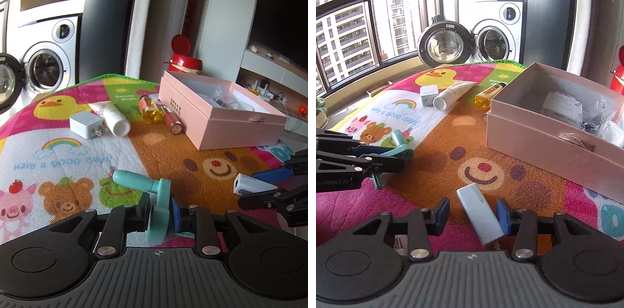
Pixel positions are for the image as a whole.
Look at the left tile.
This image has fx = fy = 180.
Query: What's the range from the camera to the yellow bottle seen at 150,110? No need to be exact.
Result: 11 in.
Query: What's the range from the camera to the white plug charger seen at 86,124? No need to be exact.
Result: 9 in.
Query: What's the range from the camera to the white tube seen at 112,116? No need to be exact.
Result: 9 in.
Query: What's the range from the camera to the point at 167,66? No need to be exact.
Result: 53 in.
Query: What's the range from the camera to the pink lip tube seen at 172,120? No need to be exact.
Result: 11 in.
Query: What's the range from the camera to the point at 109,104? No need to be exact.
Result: 12 in.
